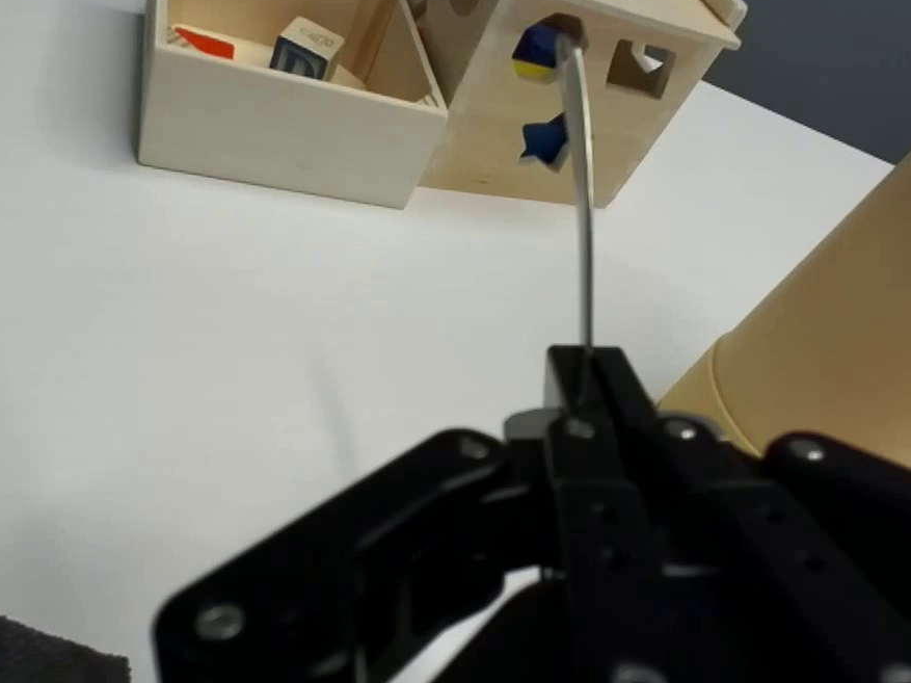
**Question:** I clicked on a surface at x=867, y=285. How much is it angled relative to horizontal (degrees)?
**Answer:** 89

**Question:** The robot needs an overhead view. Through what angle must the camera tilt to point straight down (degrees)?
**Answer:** 47

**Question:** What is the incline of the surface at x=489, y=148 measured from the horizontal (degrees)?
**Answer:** 89

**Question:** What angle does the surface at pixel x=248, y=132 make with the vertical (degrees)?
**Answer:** 1

